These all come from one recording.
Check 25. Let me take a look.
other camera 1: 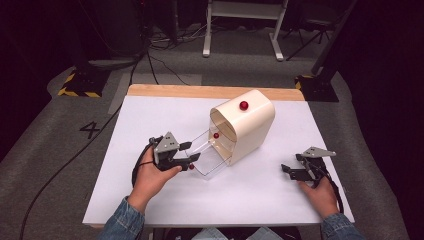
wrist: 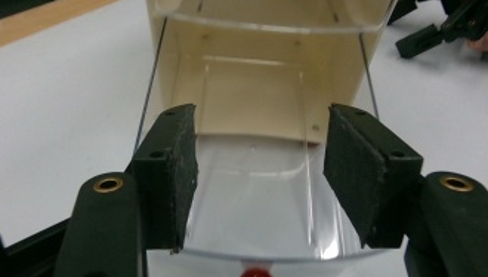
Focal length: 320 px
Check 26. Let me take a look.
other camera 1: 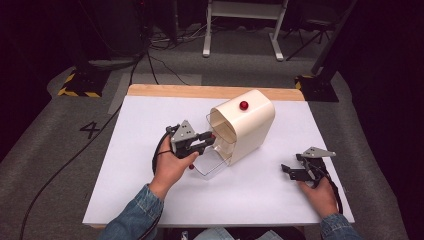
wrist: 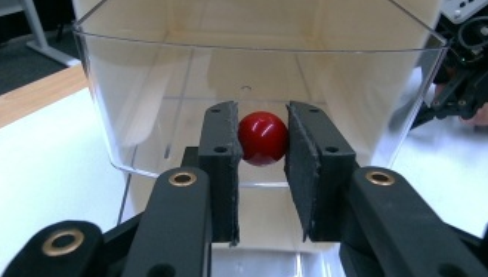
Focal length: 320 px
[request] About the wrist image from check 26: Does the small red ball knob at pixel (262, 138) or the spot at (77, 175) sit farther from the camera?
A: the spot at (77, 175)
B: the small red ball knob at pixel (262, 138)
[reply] A
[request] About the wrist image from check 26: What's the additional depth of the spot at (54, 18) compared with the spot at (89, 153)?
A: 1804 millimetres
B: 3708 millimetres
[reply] A
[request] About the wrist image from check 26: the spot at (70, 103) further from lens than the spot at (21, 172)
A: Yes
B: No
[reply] A
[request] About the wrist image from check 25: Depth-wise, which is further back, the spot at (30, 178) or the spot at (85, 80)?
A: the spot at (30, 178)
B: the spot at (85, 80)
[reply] B
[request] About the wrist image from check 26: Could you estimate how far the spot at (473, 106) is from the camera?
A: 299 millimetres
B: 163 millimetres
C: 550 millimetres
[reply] A
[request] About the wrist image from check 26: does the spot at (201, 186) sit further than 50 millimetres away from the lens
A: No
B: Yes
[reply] B
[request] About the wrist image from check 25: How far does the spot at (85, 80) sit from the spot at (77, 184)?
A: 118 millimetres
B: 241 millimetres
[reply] A
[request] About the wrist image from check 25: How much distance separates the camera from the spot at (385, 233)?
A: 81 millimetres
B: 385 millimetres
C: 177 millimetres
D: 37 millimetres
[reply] A
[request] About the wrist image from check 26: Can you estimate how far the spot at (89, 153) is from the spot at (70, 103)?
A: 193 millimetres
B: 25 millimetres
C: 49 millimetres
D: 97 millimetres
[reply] D
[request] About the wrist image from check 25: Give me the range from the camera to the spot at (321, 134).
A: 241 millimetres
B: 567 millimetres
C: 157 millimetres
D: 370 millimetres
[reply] A
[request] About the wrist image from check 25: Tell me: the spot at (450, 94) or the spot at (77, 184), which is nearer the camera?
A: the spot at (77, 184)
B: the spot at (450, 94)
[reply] A
